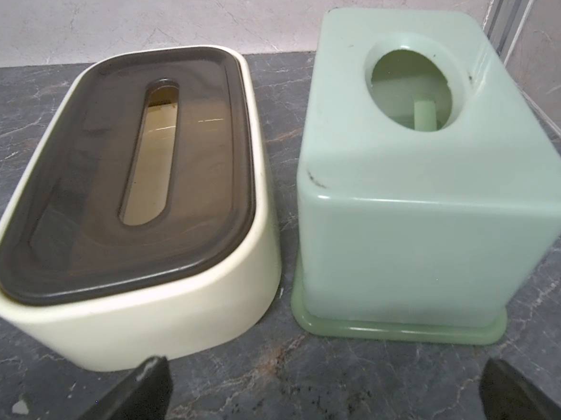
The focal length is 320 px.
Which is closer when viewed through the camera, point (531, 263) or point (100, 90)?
point (531, 263)

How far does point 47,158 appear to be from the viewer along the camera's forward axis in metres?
0.19

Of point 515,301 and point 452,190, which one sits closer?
point 452,190

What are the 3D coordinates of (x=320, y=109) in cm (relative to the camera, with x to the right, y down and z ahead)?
(1.9, -4.4, 14.8)

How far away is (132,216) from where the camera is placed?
166 millimetres

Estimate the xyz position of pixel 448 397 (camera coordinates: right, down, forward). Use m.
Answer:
(0.086, 0.089, 0.157)

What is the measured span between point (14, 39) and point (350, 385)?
509mm

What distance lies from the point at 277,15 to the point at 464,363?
0.40 m

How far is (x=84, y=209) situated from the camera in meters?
0.17

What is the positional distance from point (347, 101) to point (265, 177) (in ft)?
0.18

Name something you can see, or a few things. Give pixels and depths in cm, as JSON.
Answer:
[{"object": "taller green box", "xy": [425, 200], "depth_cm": 10.8}]

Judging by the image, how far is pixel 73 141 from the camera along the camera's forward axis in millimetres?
196

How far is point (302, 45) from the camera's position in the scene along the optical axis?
0.41 meters

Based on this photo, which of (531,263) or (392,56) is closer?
(531,263)

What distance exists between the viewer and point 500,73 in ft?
0.50

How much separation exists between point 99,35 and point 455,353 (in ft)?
1.58

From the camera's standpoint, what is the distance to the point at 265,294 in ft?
0.56

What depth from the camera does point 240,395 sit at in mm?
173
